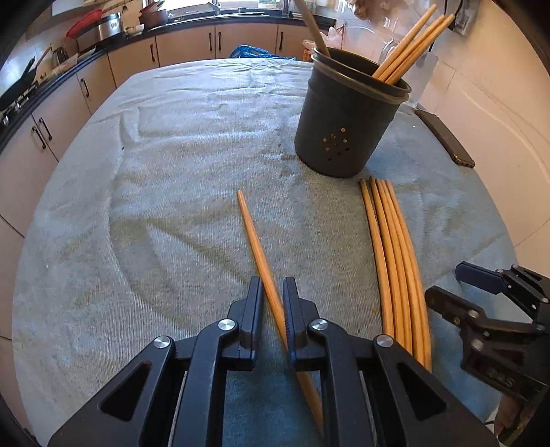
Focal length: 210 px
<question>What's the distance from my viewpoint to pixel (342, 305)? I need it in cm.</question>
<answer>~12.8 cm</answer>
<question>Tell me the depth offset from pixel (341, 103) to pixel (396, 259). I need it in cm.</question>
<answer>~2.1 cm</answer>
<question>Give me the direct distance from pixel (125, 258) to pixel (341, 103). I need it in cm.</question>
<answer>~18.9 cm</answer>
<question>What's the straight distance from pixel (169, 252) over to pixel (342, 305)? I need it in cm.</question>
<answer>~12.2 cm</answer>
